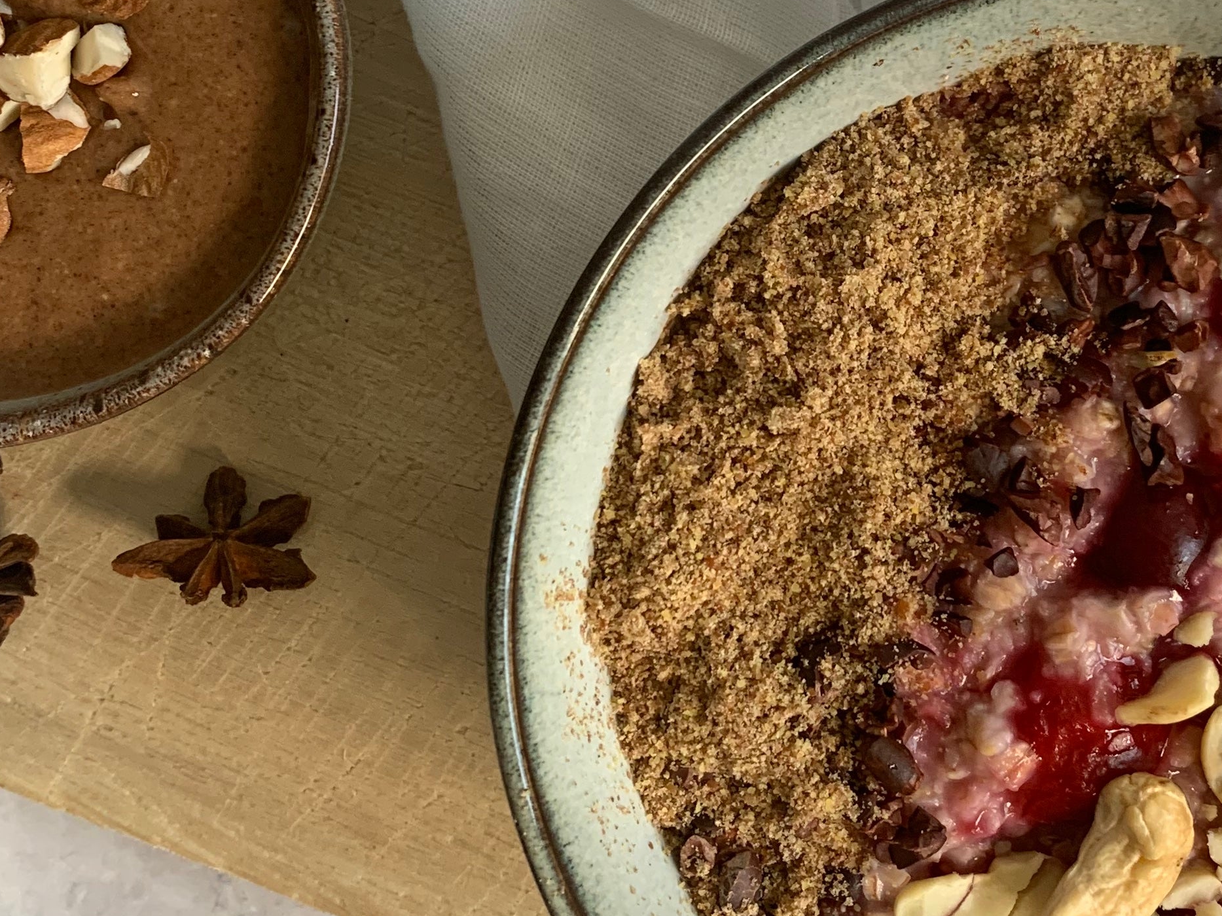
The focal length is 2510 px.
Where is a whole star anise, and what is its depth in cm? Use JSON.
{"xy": [225, 544], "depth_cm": 35.2}
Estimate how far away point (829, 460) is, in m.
0.306
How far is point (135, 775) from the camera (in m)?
0.361
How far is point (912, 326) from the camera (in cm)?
30.4
